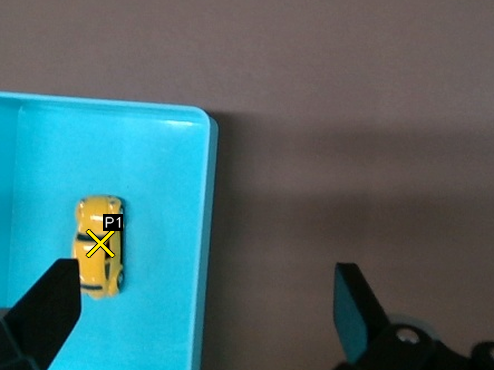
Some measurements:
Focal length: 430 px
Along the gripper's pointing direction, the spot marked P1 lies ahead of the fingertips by 25.3 centimetres.
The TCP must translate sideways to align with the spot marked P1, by 12.2 centimetres left.
